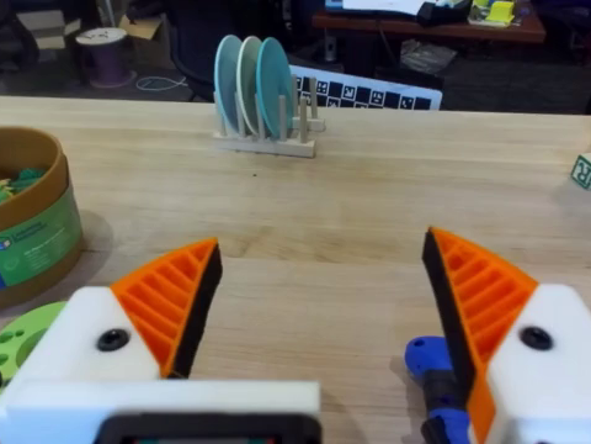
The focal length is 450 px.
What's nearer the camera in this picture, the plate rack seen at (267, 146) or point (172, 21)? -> the plate rack seen at (267, 146)
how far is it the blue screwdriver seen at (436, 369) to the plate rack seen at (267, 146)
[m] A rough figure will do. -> 0.34 metres
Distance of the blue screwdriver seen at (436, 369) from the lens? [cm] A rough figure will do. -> 28 centimetres
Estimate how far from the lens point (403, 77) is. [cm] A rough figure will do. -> 150 centimetres
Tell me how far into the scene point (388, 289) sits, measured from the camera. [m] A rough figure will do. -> 0.38 metres
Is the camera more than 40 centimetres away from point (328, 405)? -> no
